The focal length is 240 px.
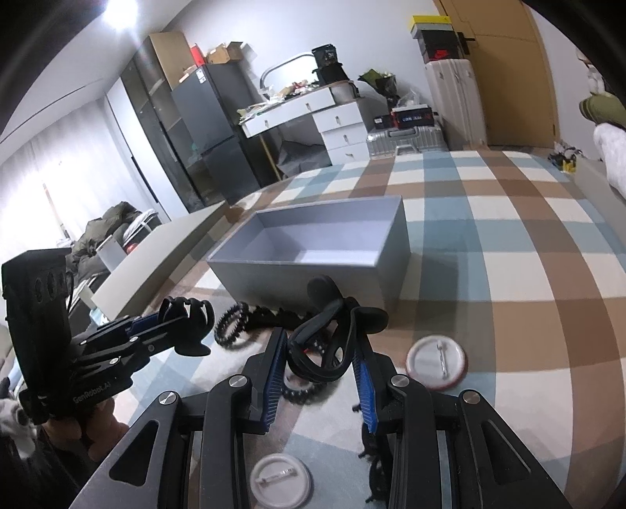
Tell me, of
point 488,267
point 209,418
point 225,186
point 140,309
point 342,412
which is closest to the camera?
point 209,418

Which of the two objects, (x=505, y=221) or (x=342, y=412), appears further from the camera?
(x=505, y=221)

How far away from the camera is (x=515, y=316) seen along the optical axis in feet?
0.455

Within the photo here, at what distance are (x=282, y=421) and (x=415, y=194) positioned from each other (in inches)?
13.15

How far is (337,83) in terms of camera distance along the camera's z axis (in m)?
1.276

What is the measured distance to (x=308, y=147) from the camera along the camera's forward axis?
2.021m

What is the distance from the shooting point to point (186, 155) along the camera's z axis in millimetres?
2108

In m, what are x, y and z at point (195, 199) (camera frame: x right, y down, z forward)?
(-1.497, -0.875, 2.536)

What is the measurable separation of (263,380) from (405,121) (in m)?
1.483

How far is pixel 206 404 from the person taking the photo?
0.063 metres

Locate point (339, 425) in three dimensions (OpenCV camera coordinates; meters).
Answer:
(0.012, 0.099, 0.134)

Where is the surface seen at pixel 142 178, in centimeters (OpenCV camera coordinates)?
(-244.7, -129.2, 247.0)

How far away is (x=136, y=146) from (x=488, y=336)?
11.690ft

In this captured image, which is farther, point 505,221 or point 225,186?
point 225,186

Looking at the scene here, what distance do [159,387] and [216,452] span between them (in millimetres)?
235

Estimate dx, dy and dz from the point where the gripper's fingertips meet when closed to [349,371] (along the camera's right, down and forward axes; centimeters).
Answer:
(2.0, 3.5, 3.4)

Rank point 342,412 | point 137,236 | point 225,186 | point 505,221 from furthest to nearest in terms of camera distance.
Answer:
point 225,186 > point 137,236 > point 505,221 > point 342,412

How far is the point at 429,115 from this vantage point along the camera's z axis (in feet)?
3.439

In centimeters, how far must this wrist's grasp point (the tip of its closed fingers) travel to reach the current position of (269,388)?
5.7

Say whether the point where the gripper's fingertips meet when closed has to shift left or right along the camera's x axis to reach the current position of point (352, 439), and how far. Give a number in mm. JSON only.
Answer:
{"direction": "right", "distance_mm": 19}

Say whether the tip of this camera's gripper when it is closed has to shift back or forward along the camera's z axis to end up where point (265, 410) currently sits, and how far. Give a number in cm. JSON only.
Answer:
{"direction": "back", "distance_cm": 6.2}

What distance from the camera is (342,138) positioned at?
5.093 ft

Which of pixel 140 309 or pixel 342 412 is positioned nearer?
pixel 342 412

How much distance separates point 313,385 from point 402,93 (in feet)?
6.797

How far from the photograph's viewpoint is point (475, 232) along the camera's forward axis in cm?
22.3

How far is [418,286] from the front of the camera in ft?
0.659

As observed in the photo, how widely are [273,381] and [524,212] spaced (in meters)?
0.324
